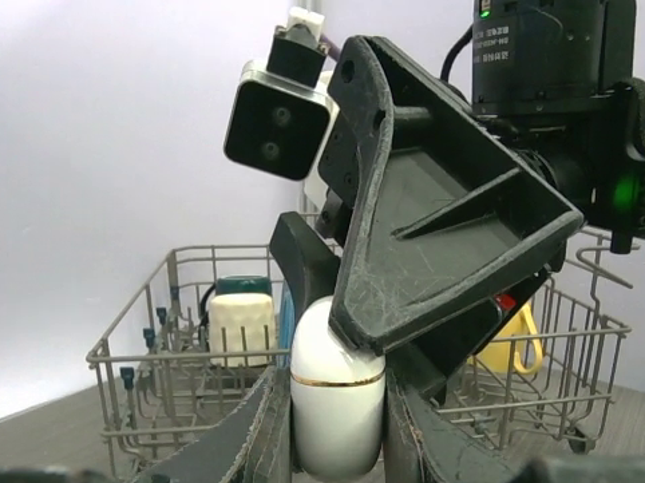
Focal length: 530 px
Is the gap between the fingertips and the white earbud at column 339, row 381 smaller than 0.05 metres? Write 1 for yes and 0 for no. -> 1
